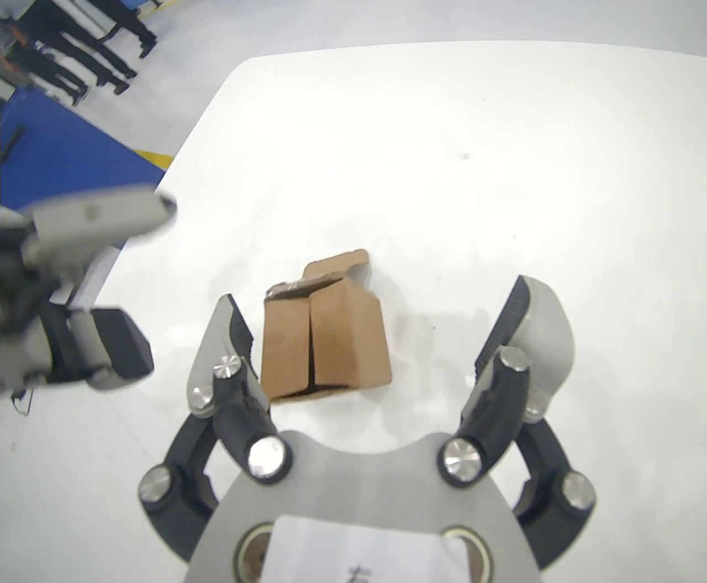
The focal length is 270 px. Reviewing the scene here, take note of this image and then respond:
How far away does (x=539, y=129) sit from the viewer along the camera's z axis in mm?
264

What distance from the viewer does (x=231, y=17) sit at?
2278 millimetres

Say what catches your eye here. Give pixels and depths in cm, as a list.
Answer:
- carton (323, 345): 18.5 cm
- table (442, 111): 31.1 cm

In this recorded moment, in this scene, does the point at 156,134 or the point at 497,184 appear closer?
the point at 497,184

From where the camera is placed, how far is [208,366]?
3.27 inches

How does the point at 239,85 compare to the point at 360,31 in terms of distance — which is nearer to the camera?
the point at 239,85

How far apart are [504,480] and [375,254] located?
213mm

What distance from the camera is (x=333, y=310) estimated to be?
0.625 feet

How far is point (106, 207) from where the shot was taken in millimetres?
97

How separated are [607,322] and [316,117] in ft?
1.36

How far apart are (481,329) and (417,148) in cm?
21.2

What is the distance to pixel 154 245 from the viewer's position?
42.3cm

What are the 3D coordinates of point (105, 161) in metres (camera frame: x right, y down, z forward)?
(-0.994, -0.456, 0.947)

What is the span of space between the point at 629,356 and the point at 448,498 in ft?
0.73

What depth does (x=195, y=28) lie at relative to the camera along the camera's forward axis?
2517 mm

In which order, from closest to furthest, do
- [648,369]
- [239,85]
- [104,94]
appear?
1. [648,369]
2. [239,85]
3. [104,94]

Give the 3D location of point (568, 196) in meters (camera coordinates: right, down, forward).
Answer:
(0.184, -0.074, 0.235)

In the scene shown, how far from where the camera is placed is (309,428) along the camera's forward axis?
0.810ft
